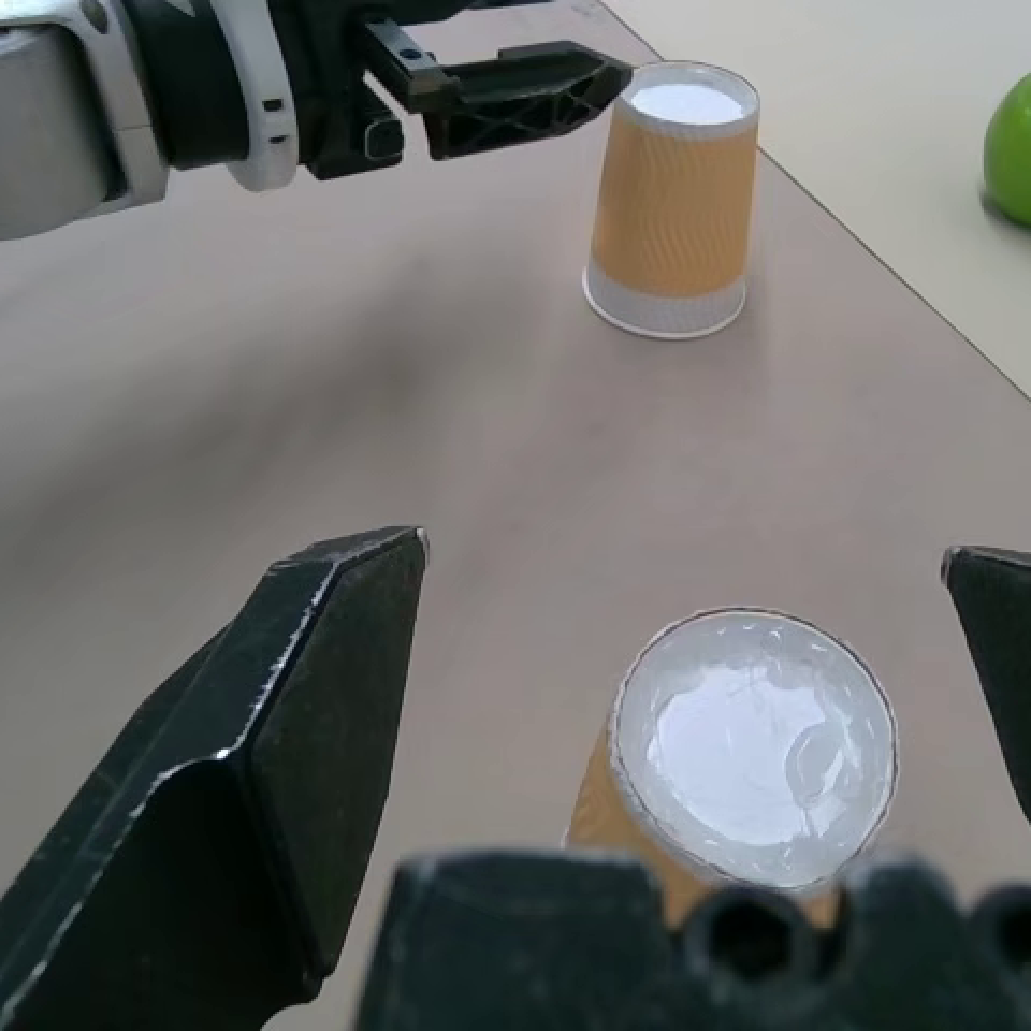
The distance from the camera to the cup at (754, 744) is 0.152 meters.
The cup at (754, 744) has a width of 0.050 meters.
